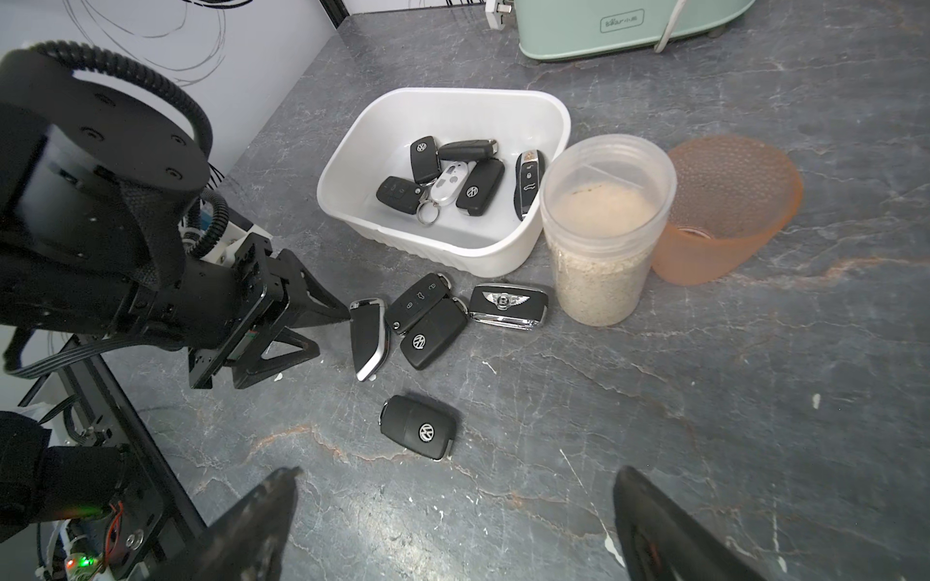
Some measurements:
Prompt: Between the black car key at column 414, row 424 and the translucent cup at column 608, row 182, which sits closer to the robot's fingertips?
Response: The translucent cup.

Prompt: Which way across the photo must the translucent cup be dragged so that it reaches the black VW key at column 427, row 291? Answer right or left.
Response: Left.

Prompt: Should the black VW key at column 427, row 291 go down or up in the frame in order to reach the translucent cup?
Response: Up.

